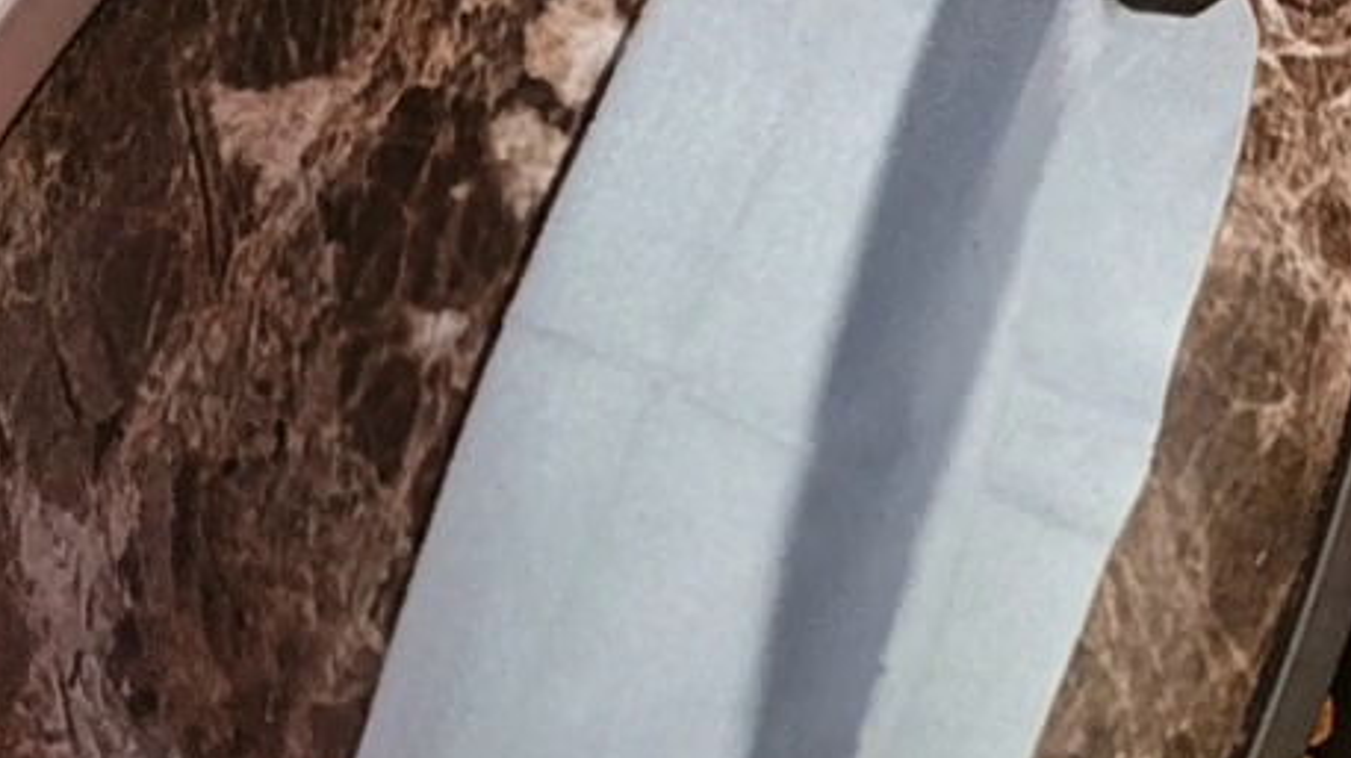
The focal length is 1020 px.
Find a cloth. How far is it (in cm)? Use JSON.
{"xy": [833, 367], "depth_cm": 10.1}
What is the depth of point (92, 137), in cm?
9.1
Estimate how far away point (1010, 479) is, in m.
0.103
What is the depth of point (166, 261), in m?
0.092
